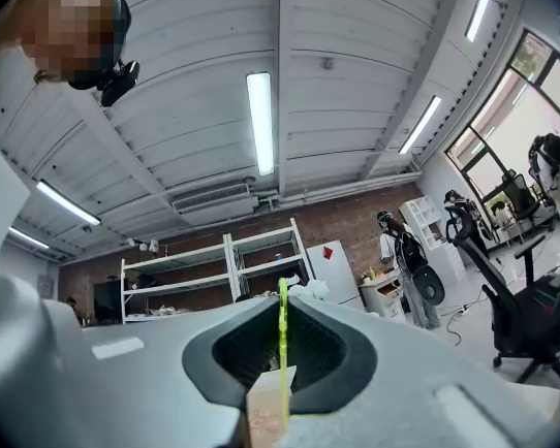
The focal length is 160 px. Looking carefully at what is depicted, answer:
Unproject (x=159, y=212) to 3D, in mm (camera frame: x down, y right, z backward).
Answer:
(-214, -2291, -2555)

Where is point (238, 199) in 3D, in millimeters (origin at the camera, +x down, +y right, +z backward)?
(-394, -682, -2475)

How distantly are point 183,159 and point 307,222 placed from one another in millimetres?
2308

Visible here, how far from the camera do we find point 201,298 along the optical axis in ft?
7.743

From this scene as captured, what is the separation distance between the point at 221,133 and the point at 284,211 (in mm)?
1805

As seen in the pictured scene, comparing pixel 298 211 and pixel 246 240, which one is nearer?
pixel 246 240

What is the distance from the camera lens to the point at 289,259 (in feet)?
6.699

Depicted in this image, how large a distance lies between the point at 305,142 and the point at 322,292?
2.202 meters

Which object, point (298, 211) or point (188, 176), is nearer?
point (188, 176)

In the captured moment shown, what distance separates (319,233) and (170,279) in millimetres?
2883

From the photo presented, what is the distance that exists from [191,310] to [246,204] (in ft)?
6.715

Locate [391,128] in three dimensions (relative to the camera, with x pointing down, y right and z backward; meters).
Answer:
(-1.589, 1.845, -2.002)

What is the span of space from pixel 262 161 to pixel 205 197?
116.0 cm

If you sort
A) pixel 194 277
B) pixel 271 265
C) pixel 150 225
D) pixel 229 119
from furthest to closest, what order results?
pixel 150 225
pixel 194 277
pixel 271 265
pixel 229 119

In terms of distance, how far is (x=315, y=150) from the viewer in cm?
229.0

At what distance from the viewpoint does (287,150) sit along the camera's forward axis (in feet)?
7.115

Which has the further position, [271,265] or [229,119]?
[271,265]

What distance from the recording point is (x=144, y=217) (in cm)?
252.3

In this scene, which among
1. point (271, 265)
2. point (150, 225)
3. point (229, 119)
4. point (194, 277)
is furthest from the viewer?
point (150, 225)

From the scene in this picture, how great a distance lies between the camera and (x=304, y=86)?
4.441 feet

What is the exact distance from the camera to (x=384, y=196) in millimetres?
3190

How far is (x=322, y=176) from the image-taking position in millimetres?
2940

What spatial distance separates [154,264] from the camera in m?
2.074
